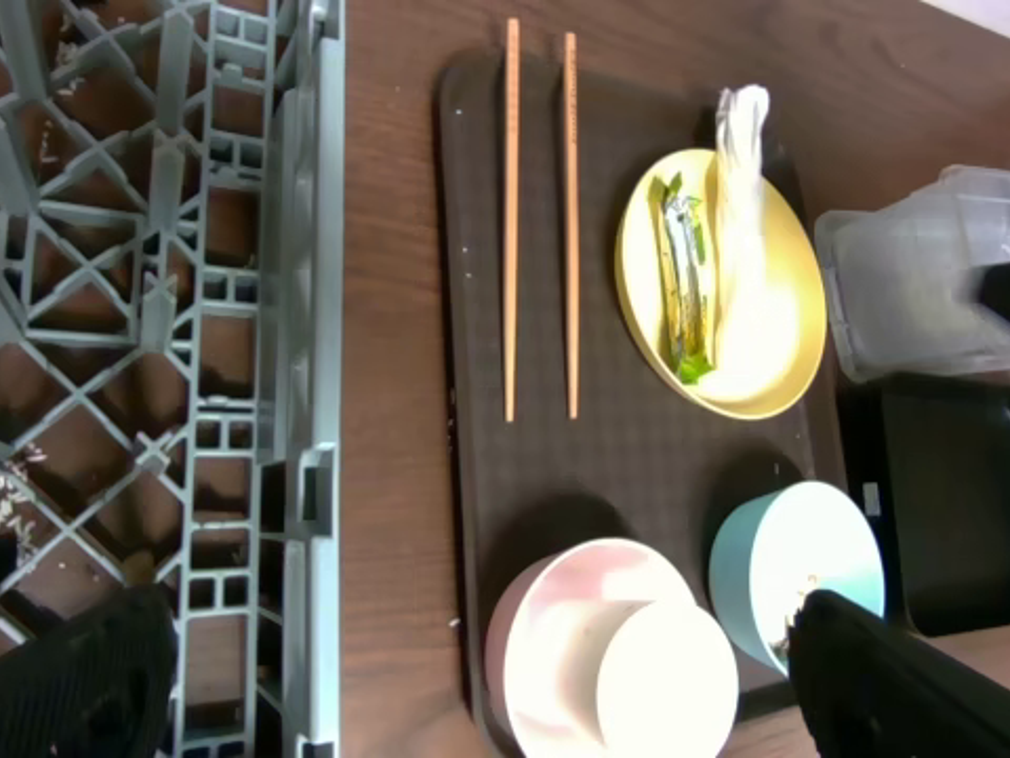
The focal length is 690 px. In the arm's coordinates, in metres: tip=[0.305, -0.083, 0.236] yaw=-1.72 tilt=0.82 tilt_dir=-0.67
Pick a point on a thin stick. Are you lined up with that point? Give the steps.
Thin stick: at (514, 34)
Going straight down, the gripper lands at: (229, 564)
Offset right in the picture ≈ 0.132 m
Offset up in the picture ≈ 0.306 m
Picture right, in the arm's axes = (cos(yaw), sin(yaw)) = (cos(-1.72), sin(-1.72)) = (-0.149, -0.989)
Picture up, in the arm's axes = (-sin(yaw), cos(yaw)) = (0.989, -0.149)
Move = offset right * picture right + offset up * picture up = 0.132 * (-0.149, -0.989) + 0.306 * (0.989, -0.149) = (0.283, -0.176) m
Target = tip + move = (0.305, -0.083) + (0.283, -0.176) = (0.588, -0.259) m
Distance to move = sqrt(0.283^2 + (-0.176)^2) = 0.333 m
Lined up (within 0.02 m)? 0.333 >= 0.02, so no
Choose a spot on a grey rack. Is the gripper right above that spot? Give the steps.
Grey rack: at (266, 53)
Going straight down, the gripper lands at: (229, 564)
Offset right in the picture ≈ -0.006 m (as if seen from straight overhead; perspective puts the point's pixel right of the landing spot)
Offset up in the picture ≈ 0.244 m
Picture right, in the arm's axes = (cos(yaw), sin(yaw)) = (cos(-1.72), sin(-1.72)) = (-0.149, -0.989)
Picture up, in the arm's axes = (-sin(yaw), cos(yaw)) = (0.989, -0.149)
Move = offset right * picture right + offset up * picture up = -0.006 * (-0.149, -0.989) + 0.244 * (0.989, -0.149) = (0.242, -0.030) m
Target = tip + move = (0.305, -0.083) + (0.242, -0.030) = (0.547, -0.113) m
Distance to move = sqrt(0.242^2 + (-0.030)^2) = 0.244 m
Lined up (within 0.02 m)? 0.244 >= 0.02, so no
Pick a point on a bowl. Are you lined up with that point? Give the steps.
Bowl: at (796, 546)
Going straight down, the gripper lands at: (229, 564)
Offset right in the picture ≈ 0.334 m
Offset up in the picture ≈ 0.009 m
Picture right, in the arm's axes = (cos(yaw), sin(yaw)) = (cos(-1.72), sin(-1.72)) = (-0.149, -0.989)
Picture up, in the arm's axes = (-sin(yaw), cos(yaw)) = (0.989, -0.149)
Move = offset right * picture right + offset up * picture up = 0.334 * (-0.149, -0.989) + 0.009 * (0.989, -0.149) = (-0.041, -0.332) m
Target = tip + move = (0.305, -0.083) + (-0.041, -0.332) = (0.264, -0.415) m
Distance to move = sqrt((-0.041)^2 + (-0.332)^2) = 0.335 m
Lined up (within 0.02 m)? 0.335 >= 0.02, so no
